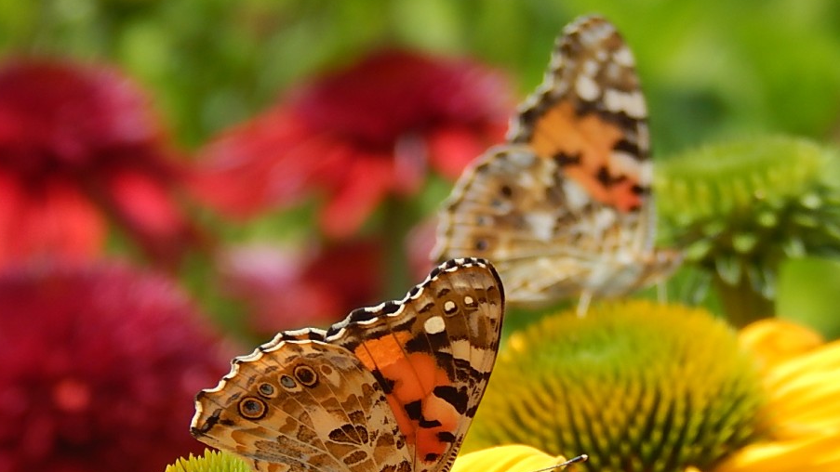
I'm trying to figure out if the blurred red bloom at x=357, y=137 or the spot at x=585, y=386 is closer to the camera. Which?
spot at x=585, y=386

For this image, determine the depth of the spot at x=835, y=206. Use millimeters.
350

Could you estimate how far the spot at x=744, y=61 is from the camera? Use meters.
0.671

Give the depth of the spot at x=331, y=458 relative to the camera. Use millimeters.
263

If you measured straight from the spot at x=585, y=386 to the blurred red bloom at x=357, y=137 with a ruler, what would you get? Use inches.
8.8

